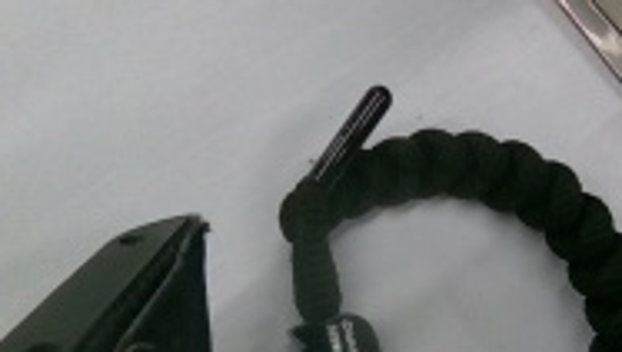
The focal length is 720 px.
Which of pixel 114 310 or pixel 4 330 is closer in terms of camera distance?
pixel 114 310

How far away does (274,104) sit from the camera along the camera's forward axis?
0.13m

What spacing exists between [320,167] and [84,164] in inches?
1.70

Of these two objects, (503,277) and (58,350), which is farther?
(503,277)

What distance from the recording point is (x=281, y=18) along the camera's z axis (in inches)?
5.55

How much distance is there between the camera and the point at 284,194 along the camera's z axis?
127mm

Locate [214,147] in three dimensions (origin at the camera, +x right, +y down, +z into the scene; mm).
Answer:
(-17, -5, 131)

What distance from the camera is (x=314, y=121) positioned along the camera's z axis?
5.21 inches

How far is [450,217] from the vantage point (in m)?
0.12

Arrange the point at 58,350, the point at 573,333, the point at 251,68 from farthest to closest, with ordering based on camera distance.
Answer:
the point at 251,68, the point at 573,333, the point at 58,350

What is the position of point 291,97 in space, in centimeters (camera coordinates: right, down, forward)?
(-0.3, -1.4, 13.4)

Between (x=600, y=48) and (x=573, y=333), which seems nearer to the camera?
(x=573, y=333)

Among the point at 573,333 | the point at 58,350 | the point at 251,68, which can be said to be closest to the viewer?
the point at 58,350

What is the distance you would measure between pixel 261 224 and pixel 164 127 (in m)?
0.03

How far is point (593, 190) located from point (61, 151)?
0.10 m

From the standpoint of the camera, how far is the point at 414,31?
5.49 inches

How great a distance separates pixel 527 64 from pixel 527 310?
48mm

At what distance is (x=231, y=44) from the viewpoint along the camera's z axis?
0.14m

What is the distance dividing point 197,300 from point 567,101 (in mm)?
82

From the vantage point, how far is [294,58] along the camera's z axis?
0.14 m

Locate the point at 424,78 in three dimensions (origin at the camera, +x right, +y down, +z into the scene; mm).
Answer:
(22, -18, 135)

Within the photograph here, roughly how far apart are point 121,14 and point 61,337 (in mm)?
89

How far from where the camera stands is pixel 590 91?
0.13 m
